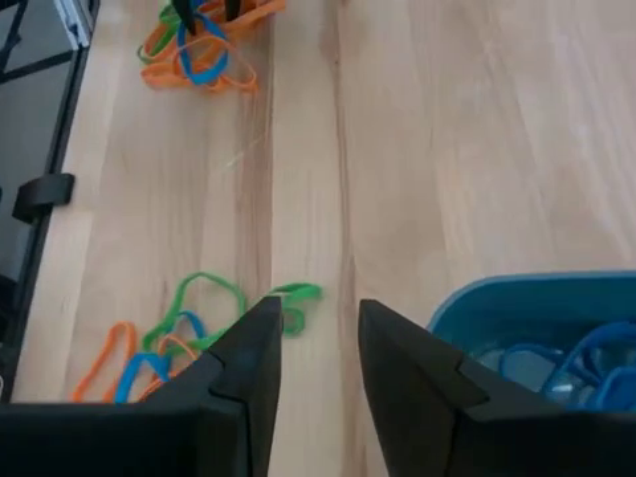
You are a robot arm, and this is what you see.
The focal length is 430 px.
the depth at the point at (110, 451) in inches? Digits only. 1.3
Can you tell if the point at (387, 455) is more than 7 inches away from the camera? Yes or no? no
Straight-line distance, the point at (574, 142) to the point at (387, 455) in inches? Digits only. 7.7
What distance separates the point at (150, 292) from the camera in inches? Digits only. 10.2
